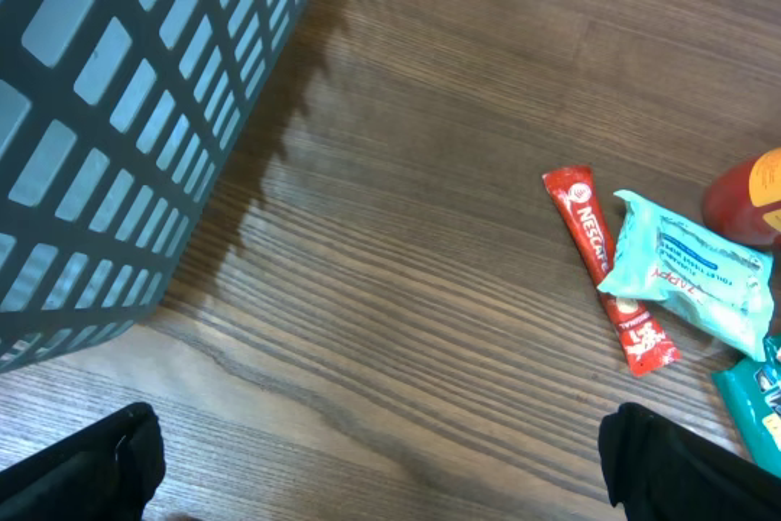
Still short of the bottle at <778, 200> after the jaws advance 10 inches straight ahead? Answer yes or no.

No

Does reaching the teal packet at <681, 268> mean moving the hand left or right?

Right

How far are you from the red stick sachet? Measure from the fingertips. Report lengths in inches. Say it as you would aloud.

Eleven inches

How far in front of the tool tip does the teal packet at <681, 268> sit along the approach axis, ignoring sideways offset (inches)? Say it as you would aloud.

Eight inches

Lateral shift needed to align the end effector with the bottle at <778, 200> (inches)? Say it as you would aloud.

Right by nine inches

